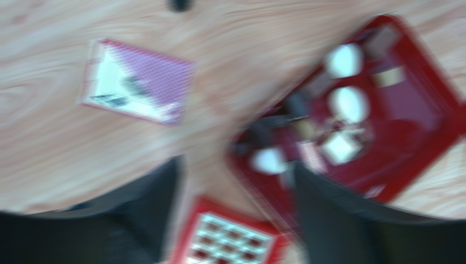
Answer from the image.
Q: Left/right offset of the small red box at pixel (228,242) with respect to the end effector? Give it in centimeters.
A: Left: 0.7 centimetres.
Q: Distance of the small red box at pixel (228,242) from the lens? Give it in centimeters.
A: Approximately 22.7 centimetres.
